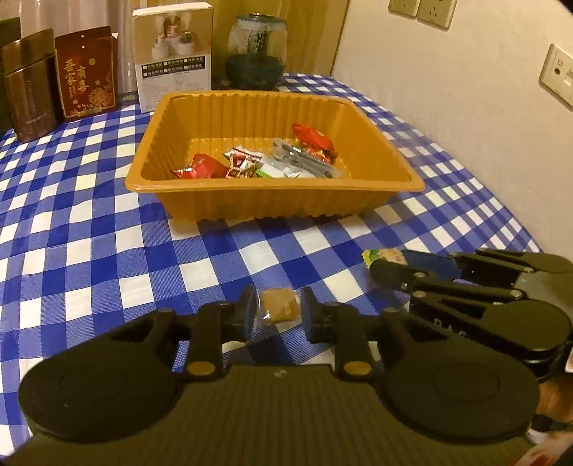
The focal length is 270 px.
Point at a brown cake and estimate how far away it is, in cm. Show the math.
Location: (279, 307)
Opposite edges: (276, 288), (283, 322)
Apparent span = sqrt((283 - 276)**2 + (322 - 288)**2) = 35 px
Real span ~ 2.1 cm
Distance from the camera = focal length * real span / apparent span = 270 * 2.1 / 35 = 16.2 cm
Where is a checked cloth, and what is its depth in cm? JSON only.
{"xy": [90, 251], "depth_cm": 20.2}
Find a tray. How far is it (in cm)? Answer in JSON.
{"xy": [276, 201], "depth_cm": 23.6}
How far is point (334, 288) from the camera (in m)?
0.221
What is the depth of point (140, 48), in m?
0.313
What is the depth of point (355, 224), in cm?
27.8
